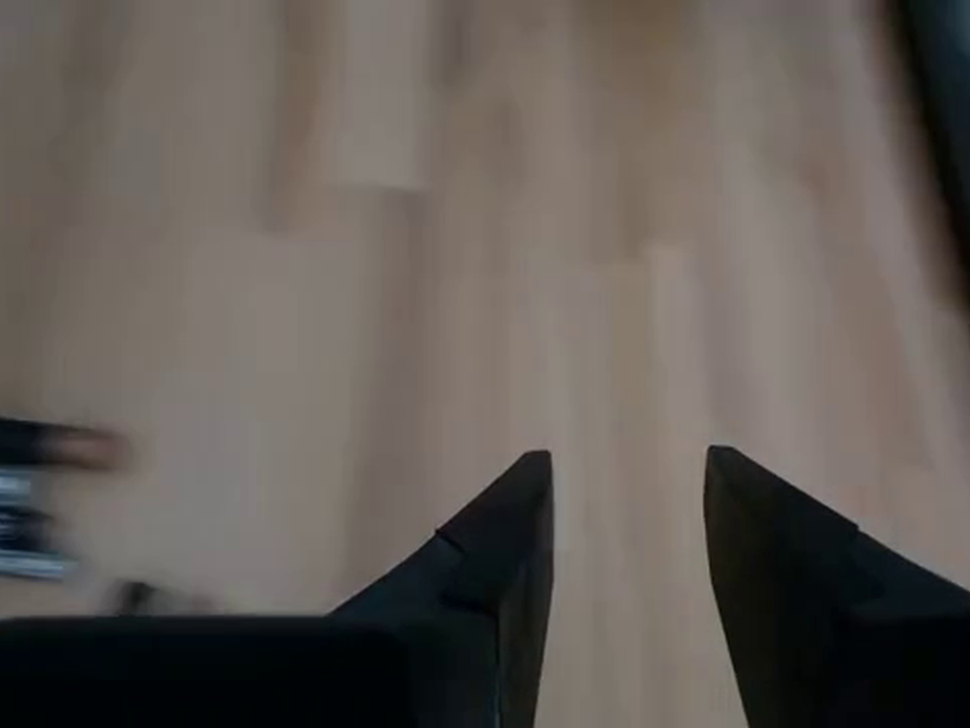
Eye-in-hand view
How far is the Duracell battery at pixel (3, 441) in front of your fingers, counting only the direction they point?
It's 9.2 centimeters.
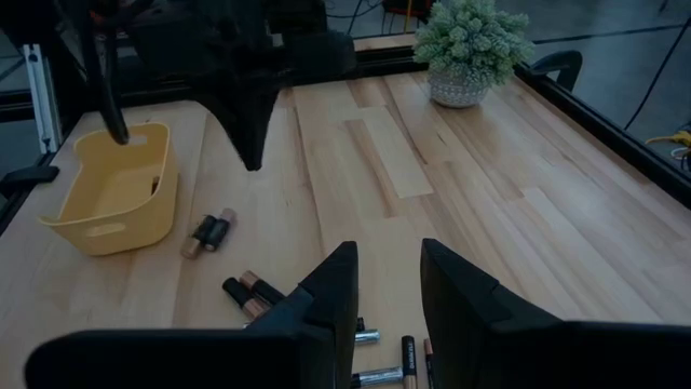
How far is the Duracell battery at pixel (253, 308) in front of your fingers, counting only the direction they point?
It's 14.3 centimeters.
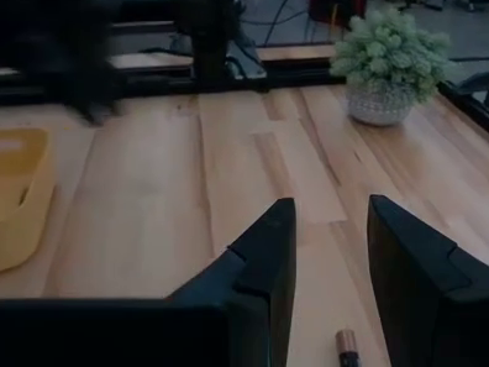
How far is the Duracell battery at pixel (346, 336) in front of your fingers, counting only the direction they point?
It's 12.6 centimeters.
